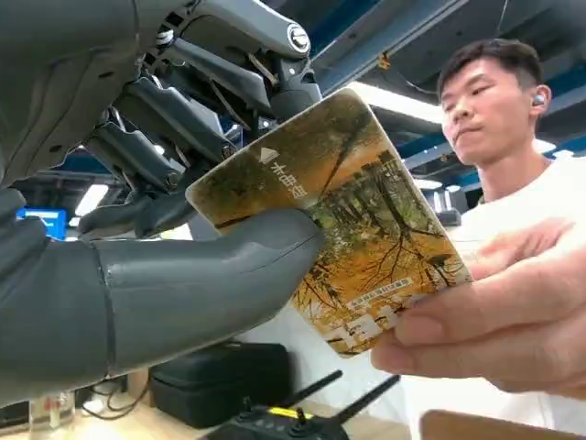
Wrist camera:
[request] I need to know if pixel (255, 378) is closer than 100 centimetres to the camera. Write 1 for yes and 0 for no.
[reply] 1
[request] I need to know if pixel (215, 369) is closer than 100 centimetres to the camera. Write 1 for yes and 0 for no.
[reply] 1
[request] I need to know if pixel (259, 379) is closer than 200 centimetres to the camera. Write 1 for yes and 0 for no.
[reply] 1
[request] I need to know if pixel (231, 409) is closer than 50 centimetres to the camera. Write 1 for yes and 0 for no.
[reply] 0
[request] I need to know if pixel (380, 408) is closer than 100 centimetres to the camera. Write 1 for yes and 0 for no.
[reply] 1
